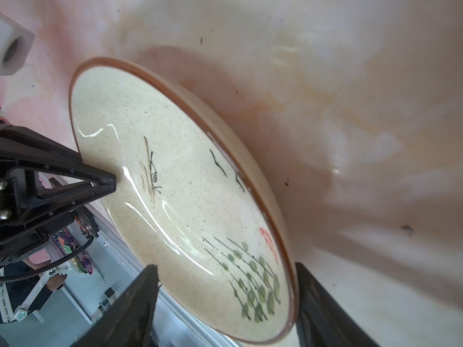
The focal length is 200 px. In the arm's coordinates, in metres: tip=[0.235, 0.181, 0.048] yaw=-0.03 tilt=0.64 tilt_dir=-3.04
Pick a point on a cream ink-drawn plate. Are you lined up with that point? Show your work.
Cream ink-drawn plate: at (193, 209)
Going straight down, the gripper lands at: (251, 231)
Gap right in the image ≈ -0.046 m
Gap up in the image ≈ -0.009 m, after correcting for the viewing angle (in raw pixels, the point is above the landing spot)
Image right, in the arm's axes = (cos(yaw), sin(yaw)) = (cos(-0.03), sin(-0.03)) = (1.000, -0.030)
Image up, in the arm's axes = (-sin(yaw), cos(yaw)) = (0.030, 1.000)
Move = gap right · image right + gap up · image up = -0.046 · (1.000, -0.030) + (-0.009) · (0.030, 1.000) = (-0.046, -0.008) m
Goal = tip + move = (0.235, 0.181) + (-0.046, -0.008) = (0.189, 0.173) m
Distance to move = √((-0.046)² + (-0.008)²) = 0.047 m
Lined up (within 0.02 m)? 0.047 ≥ 0.02, so no
